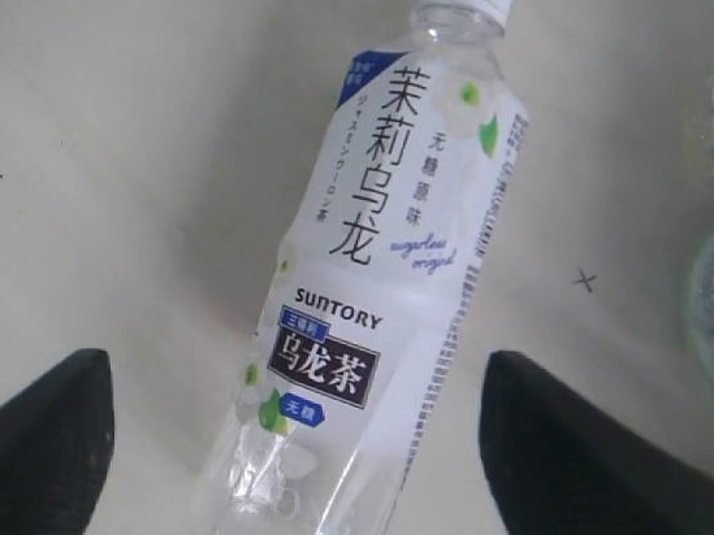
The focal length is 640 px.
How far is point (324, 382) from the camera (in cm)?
17.9
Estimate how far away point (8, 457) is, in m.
0.080
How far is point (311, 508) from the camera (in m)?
0.179
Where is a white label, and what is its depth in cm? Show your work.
Location: (383, 270)
Edges: (310, 480), (443, 62)
Span in the image = √((443 - 310)² + (480 - 62)²) = 439 px
Physical span ≈ 12.4 cm
Depth = focal length · physical span / span in the image = 640 · 12.4 / 439 = 18.1 cm
